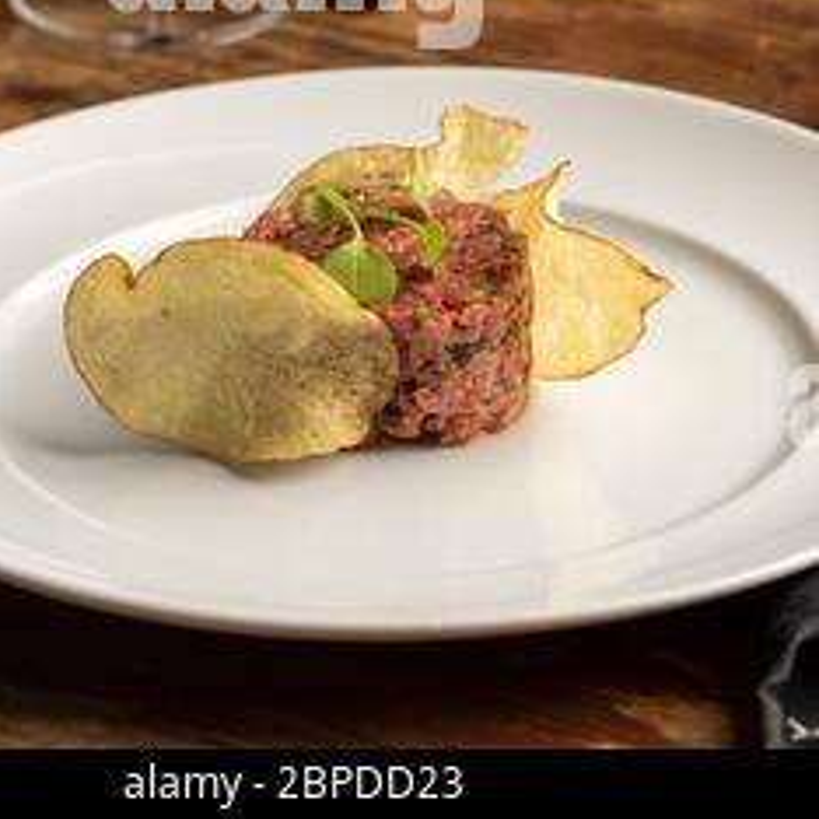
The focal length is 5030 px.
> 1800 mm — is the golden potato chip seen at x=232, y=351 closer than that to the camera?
Yes.
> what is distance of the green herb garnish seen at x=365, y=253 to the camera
1082 mm.
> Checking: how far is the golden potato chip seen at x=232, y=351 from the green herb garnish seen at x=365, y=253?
36 mm.
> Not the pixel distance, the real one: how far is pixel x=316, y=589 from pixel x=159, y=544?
37 mm.
